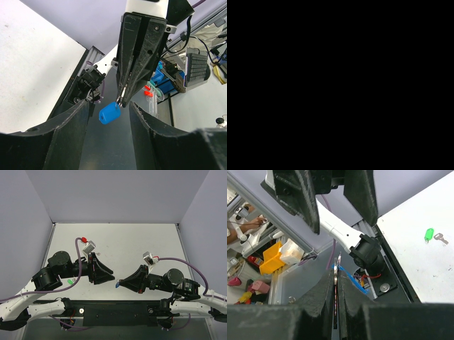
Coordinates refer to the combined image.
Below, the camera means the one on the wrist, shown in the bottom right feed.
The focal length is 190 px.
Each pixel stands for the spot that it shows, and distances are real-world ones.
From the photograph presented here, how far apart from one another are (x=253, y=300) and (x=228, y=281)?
452mm

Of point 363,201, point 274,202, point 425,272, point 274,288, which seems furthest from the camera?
point 274,288

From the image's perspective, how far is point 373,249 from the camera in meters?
0.526

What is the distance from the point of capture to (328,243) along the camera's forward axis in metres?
0.868

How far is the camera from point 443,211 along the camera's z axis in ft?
2.012

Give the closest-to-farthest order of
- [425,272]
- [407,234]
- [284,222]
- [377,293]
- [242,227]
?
[425,272] < [377,293] < [407,234] < [284,222] < [242,227]

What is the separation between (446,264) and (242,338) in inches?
22.22

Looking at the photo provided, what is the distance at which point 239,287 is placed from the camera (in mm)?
2584

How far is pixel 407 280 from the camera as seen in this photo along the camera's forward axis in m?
0.549

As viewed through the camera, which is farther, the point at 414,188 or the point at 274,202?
the point at 414,188

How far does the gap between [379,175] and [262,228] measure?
1.041 meters

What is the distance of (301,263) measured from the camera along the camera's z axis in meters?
0.897

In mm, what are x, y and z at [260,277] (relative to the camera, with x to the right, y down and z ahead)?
(-1160, 322, 2693)

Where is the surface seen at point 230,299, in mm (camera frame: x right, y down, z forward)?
(-1438, 582, 2421)

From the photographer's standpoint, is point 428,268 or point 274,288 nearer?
point 428,268

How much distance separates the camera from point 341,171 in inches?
7.94

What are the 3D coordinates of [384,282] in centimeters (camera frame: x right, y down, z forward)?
(13.7, 8.4, 57.6)

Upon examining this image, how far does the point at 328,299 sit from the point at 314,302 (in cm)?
1.2

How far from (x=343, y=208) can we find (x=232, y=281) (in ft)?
7.492

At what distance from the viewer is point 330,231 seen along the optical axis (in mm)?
530

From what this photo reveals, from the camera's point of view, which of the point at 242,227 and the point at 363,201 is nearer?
the point at 363,201

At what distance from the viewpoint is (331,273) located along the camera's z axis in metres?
0.132

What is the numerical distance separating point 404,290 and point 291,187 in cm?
45.7
